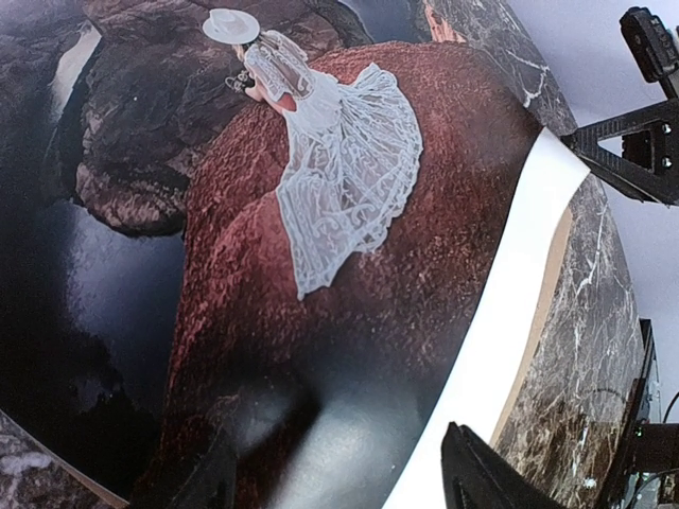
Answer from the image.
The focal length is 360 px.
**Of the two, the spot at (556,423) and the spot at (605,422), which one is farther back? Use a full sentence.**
Of the spot at (556,423) and the spot at (605,422), the more remote from the camera is the spot at (605,422).

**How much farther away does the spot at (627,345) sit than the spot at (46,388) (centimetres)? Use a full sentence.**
Depth-wise, the spot at (627,345) exceeds the spot at (46,388) by 24.5 cm.

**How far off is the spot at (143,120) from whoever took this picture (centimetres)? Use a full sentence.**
The distance between the lens and the spot at (143,120) is 10.2 cm.

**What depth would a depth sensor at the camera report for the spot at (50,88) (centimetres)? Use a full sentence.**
The distance between the camera and the spot at (50,88) comes out to 8.5 cm.

